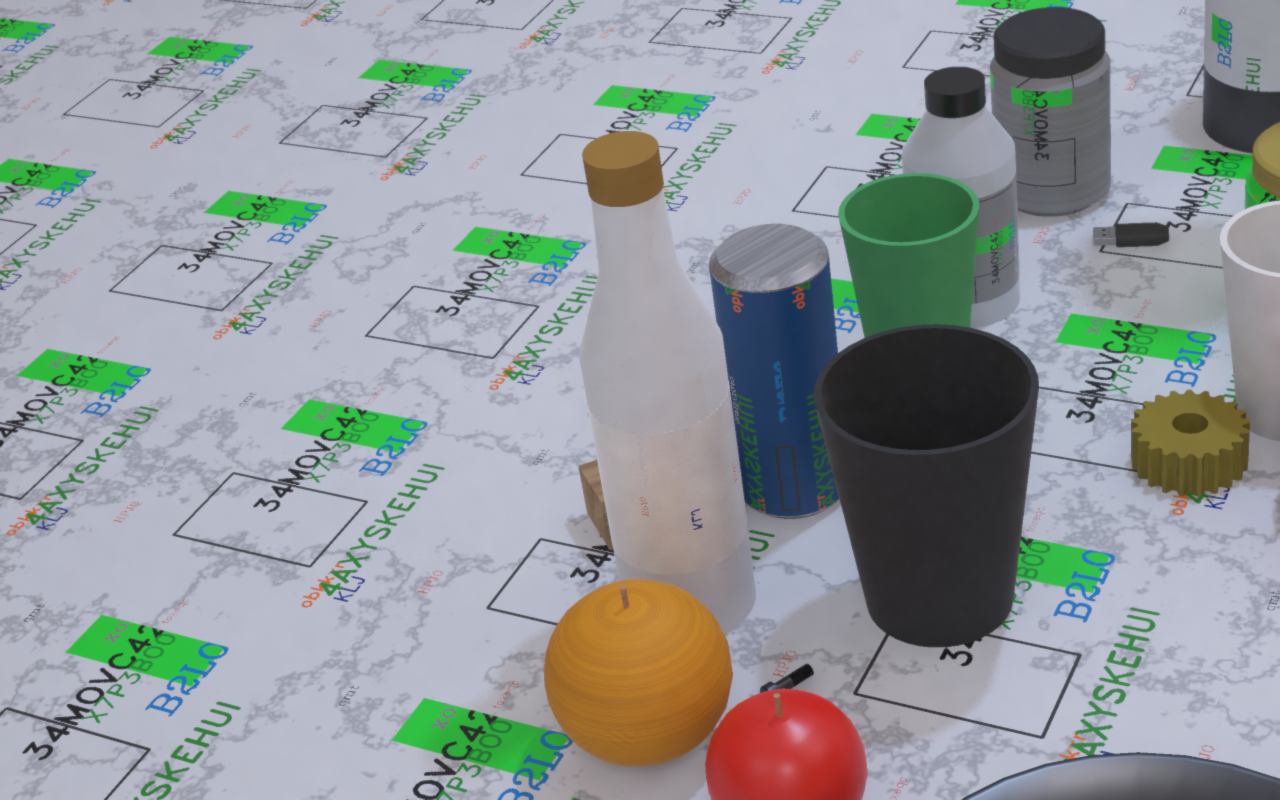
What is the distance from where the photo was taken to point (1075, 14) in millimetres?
1165

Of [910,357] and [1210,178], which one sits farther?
[1210,178]

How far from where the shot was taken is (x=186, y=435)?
112.9 cm

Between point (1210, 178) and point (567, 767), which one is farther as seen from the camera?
point (1210, 178)

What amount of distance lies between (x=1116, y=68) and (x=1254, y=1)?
0.161 metres

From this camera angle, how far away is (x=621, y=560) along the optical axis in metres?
0.937

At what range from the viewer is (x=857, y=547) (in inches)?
35.85

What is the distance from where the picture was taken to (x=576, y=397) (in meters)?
1.110

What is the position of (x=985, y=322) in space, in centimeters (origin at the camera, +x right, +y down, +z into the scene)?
(17.9, -4.0, 111.3)

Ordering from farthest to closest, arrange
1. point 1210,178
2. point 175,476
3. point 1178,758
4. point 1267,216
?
point 1210,178 → point 175,476 → point 1267,216 → point 1178,758

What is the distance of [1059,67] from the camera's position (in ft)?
3.725

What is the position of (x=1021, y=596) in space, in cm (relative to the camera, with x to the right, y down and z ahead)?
(16.7, 8.6, 94.2)

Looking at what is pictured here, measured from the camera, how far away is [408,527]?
3.410ft

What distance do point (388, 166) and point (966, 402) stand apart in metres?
0.531

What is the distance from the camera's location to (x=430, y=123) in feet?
4.535

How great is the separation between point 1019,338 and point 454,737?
0.374 metres

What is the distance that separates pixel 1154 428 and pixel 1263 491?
56 mm
